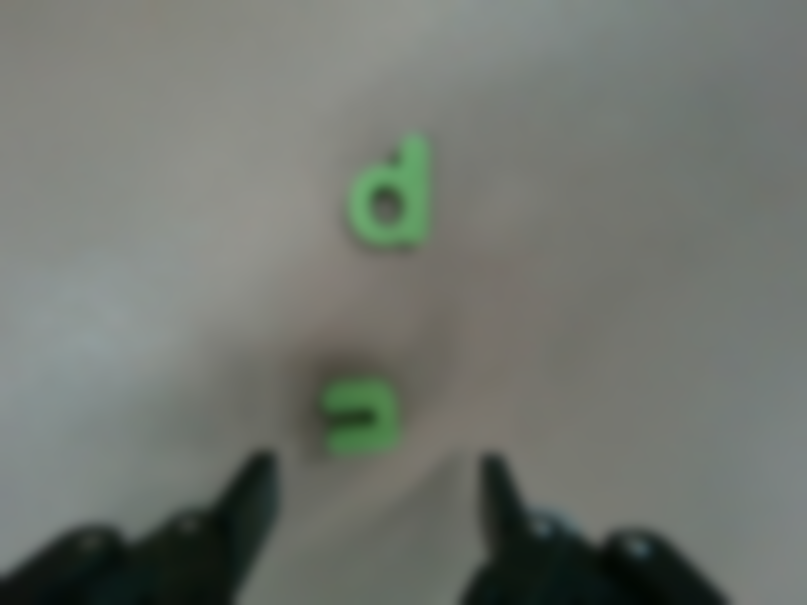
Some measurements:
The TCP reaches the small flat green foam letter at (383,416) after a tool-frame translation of 0 centimeters right, 3 centimeters up and 0 centimeters back.
